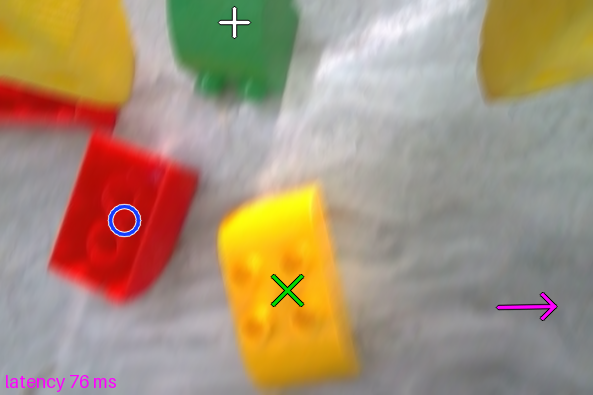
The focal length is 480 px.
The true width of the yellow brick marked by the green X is 3.4 centimetres.
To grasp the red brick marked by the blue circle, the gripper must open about 3.7 centimetres.
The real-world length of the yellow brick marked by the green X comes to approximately 6.0 centimetres.
